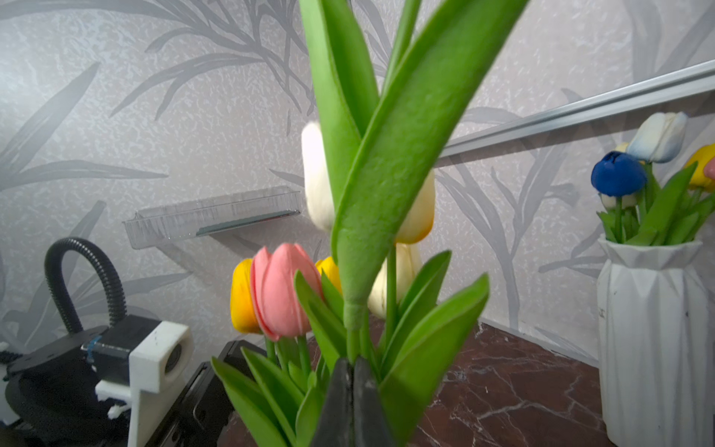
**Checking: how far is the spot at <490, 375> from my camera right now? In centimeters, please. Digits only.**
44.3

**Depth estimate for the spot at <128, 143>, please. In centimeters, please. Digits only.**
56.6

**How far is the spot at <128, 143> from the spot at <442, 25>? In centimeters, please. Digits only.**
74.0

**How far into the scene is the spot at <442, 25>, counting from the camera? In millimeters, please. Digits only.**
53

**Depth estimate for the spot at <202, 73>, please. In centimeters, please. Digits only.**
62.5

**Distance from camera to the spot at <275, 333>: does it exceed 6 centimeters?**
yep

